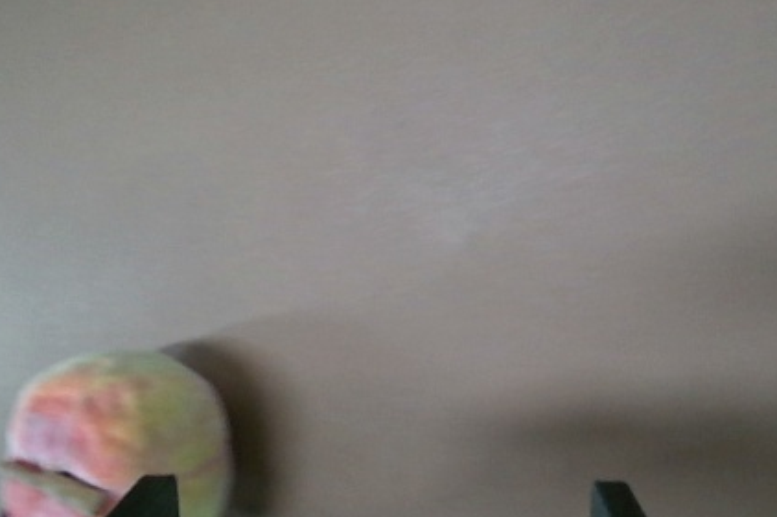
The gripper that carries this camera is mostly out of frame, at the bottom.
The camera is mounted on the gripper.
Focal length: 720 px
### Say whether the arm needs to shift left or right to align with the peach at pixel (122, 438).
Left.

